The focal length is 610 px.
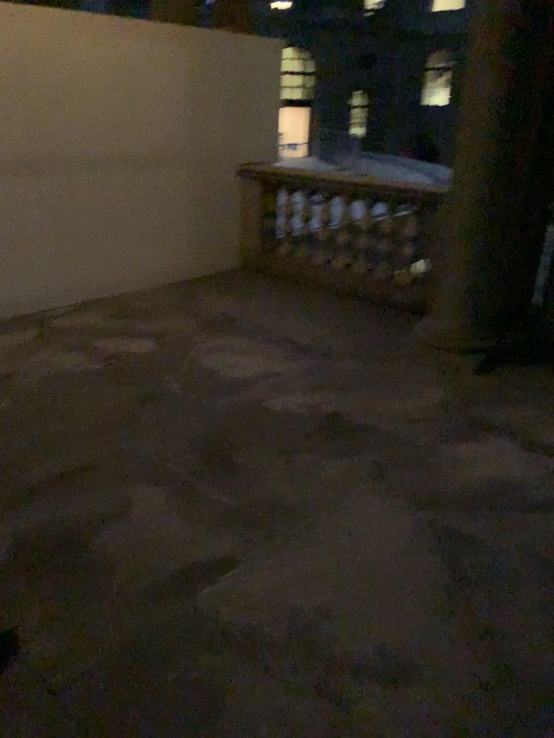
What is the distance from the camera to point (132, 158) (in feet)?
16.1

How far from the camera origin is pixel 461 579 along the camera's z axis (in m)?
2.20

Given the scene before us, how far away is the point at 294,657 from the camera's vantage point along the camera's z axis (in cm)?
185

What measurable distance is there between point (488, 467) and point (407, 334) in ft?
5.51

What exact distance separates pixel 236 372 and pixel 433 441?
4.27ft

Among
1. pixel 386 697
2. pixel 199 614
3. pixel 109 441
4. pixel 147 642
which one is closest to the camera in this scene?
pixel 386 697

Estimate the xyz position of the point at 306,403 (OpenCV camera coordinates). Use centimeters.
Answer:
(17, 24, 345)

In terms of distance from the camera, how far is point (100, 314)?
4.78 m

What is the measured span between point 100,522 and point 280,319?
2.57 metres

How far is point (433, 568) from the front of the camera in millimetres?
2256

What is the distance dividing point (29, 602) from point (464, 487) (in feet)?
5.97

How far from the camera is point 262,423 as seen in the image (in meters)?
3.22

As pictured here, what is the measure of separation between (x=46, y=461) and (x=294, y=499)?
116 cm

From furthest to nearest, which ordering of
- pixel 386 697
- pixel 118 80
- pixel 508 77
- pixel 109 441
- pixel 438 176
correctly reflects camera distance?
pixel 118 80, pixel 438 176, pixel 508 77, pixel 109 441, pixel 386 697

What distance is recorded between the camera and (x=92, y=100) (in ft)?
15.1

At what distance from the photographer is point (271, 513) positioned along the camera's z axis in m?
2.52

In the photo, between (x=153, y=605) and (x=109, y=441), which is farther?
(x=109, y=441)

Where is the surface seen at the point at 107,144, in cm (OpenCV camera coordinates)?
(-131, -168, 475)

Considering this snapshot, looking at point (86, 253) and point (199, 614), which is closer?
point (199, 614)

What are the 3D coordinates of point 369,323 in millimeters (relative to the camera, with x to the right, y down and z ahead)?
(708, -288, 4633)

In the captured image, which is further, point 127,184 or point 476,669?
point 127,184

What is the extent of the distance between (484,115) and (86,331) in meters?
2.98

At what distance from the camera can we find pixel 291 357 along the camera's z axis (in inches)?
159
